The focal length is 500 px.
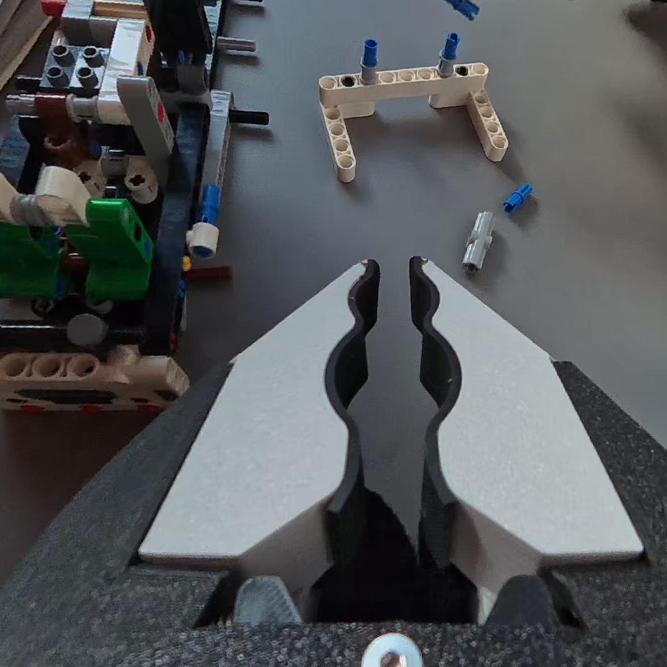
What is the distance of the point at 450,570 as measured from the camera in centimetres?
14.6

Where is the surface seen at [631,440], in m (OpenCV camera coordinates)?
(0.048, 0.017, 0.075)

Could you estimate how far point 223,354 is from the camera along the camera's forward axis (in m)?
0.171

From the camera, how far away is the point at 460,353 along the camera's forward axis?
96mm

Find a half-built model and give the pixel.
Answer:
[88, 187]

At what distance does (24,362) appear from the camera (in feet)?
0.457

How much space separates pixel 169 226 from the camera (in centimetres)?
15.2

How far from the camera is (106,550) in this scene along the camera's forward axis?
6.9 centimetres

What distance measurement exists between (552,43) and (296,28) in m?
0.123

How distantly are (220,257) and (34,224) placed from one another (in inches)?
2.49

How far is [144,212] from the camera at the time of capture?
174 mm

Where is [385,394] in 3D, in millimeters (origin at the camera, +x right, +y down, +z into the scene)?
(18, 20, 166)

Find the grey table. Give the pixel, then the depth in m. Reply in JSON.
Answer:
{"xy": [611, 174], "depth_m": 0.200}

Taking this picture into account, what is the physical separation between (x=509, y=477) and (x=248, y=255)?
135 millimetres

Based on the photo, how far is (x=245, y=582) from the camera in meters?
0.065

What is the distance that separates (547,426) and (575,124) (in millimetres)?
186
